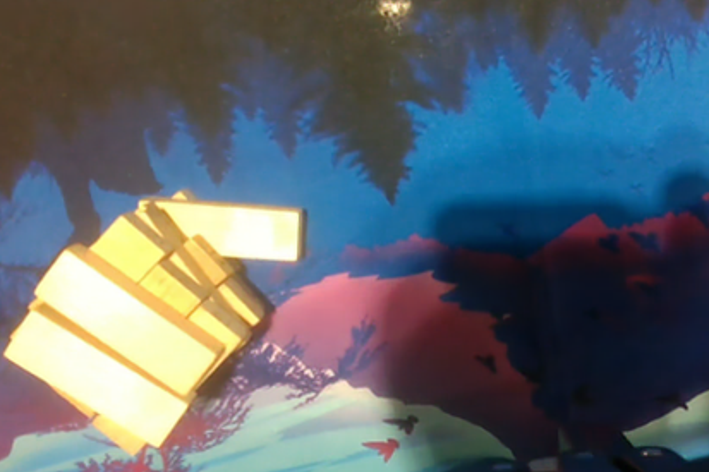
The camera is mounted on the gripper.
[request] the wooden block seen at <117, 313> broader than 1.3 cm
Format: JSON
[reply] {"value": true}
